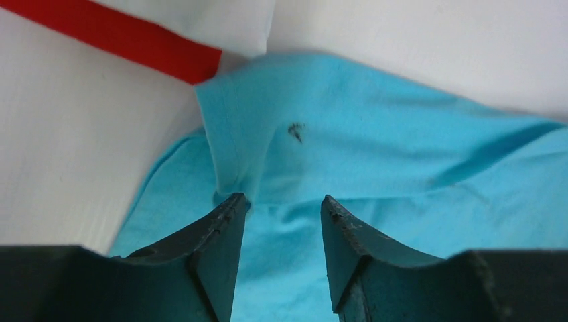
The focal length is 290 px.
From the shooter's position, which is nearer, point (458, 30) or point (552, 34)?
point (458, 30)

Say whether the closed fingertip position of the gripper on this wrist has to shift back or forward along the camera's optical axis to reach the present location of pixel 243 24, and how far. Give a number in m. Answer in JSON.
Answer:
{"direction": "back", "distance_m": 0.038}

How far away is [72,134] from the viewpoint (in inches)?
6.01

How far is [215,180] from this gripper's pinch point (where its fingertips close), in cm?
4.7

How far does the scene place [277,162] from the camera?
0.580ft

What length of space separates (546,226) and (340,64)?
252 millimetres

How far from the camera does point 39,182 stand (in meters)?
0.15

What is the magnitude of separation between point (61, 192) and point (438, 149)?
245 millimetres

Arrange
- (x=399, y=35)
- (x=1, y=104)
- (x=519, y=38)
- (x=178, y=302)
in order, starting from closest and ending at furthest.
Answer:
(x=178, y=302) → (x=1, y=104) → (x=399, y=35) → (x=519, y=38)

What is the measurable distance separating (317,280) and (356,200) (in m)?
0.07

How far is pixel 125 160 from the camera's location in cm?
16.2

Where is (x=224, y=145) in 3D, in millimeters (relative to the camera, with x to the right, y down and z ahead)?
(-33, -10, 155)

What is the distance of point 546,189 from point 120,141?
335 mm

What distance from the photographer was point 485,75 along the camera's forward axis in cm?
20.8

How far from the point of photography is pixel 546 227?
0.26m

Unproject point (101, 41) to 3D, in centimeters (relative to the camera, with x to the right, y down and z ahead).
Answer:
(-8.5, -5.7, 13.2)

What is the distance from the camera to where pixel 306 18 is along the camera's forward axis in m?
0.17

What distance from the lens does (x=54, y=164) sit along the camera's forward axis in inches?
6.05

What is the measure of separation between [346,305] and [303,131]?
0.11 meters

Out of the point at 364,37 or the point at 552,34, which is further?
the point at 552,34

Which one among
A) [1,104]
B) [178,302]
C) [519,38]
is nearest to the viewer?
[178,302]

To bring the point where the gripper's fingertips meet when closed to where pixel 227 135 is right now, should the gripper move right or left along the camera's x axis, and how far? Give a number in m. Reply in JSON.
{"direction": "left", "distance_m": 0.029}

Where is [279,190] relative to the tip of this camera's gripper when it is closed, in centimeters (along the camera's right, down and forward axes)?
(-0.2, -0.2, 3.2)

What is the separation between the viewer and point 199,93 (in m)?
0.14

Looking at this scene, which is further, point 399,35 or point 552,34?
point 552,34

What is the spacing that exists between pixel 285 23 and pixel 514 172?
0.22 metres

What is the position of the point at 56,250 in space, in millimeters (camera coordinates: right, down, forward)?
(-28, 10, 34)
